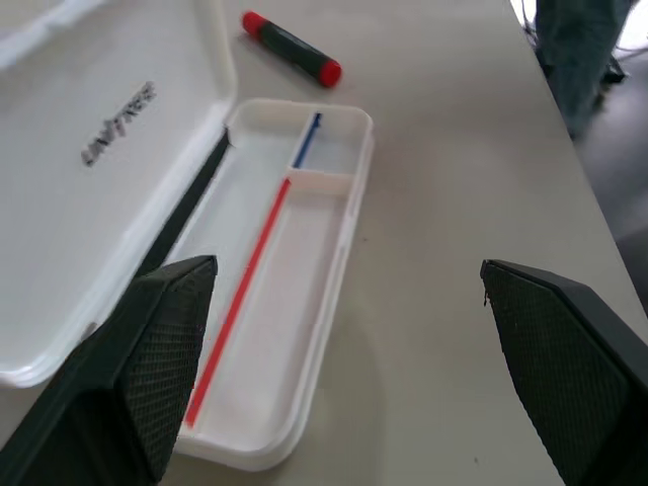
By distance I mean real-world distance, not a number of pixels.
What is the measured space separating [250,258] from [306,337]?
0.160 feet

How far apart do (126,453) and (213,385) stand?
9.0 centimetres

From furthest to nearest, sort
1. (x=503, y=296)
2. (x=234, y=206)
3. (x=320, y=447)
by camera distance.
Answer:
(x=234, y=206) → (x=320, y=447) → (x=503, y=296)

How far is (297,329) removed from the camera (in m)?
0.163

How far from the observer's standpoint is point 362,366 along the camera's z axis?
0.152m

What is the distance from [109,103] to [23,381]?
0.337 ft

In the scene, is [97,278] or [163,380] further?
[97,278]

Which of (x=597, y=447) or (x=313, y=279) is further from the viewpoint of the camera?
(x=313, y=279)

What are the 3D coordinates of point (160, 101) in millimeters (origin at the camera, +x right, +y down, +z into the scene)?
(-74, -65, 179)

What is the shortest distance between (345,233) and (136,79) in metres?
0.110

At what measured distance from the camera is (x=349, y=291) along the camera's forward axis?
0.174m

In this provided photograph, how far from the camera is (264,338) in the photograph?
0.160m

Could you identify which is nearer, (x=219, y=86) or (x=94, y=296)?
(x=94, y=296)

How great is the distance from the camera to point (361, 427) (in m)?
0.139

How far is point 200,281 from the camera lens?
0.091m

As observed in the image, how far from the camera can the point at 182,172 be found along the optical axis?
0.198 m

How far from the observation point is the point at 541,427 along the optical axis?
0.244 feet

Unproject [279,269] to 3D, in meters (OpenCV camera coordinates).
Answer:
(-0.020, 0.012, 0.183)

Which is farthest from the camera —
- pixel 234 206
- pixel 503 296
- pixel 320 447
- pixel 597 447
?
pixel 234 206

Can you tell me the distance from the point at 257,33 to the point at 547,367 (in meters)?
0.349

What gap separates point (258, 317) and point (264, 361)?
0.021 meters

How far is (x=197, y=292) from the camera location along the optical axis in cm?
8.8

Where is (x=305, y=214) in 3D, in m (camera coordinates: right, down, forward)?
(-0.009, -0.016, 0.206)
